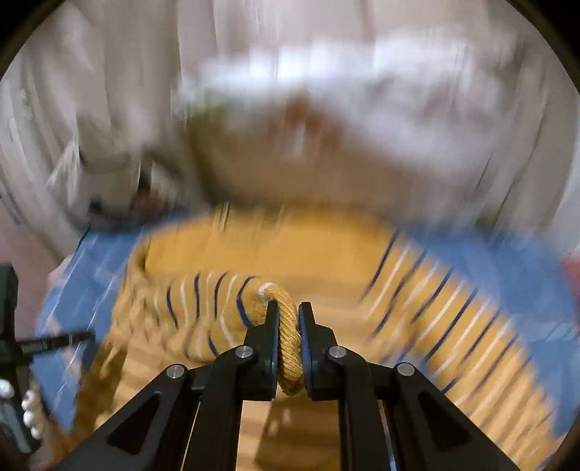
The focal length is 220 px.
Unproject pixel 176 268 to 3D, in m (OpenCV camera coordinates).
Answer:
(-0.153, 0.027, 0.284)

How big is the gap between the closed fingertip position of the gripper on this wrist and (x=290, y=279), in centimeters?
12.3

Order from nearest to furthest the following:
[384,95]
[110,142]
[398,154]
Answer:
1. [384,95]
2. [398,154]
3. [110,142]

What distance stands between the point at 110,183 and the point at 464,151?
0.530 metres

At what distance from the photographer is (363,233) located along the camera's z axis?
268 millimetres

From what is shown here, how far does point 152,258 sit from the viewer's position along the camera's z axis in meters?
0.307

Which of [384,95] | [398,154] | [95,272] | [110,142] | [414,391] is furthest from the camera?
[95,272]

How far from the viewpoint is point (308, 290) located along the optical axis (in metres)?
0.242

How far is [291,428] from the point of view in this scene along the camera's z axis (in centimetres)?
15.4

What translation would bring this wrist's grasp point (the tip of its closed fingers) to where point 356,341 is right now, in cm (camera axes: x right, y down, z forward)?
(6.8, 5.4, 6.9)

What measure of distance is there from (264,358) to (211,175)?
0.361 metres

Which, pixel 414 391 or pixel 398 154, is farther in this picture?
pixel 398 154

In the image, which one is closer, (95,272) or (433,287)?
(433,287)

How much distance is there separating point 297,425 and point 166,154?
17.97 inches

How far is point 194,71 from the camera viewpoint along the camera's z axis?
0.193 metres

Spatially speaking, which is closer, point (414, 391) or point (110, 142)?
point (414, 391)

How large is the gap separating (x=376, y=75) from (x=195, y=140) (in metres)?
0.280

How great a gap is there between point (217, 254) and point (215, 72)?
0.790ft

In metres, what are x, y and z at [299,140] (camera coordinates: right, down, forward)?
(0.015, -0.117, 0.219)

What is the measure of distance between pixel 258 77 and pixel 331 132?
0.315ft

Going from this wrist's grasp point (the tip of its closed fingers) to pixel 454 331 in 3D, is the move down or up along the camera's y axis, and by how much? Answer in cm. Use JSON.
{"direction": "down", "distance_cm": 4.9}

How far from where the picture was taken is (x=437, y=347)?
15.4cm

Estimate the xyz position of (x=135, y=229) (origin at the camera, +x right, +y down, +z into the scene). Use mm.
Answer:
(-332, -44, 408)

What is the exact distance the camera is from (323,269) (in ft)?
0.849

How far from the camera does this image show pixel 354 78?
0.513ft

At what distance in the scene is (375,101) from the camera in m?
0.167

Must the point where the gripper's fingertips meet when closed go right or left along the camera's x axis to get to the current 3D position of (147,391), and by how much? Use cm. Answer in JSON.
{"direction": "left", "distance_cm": 4.6}
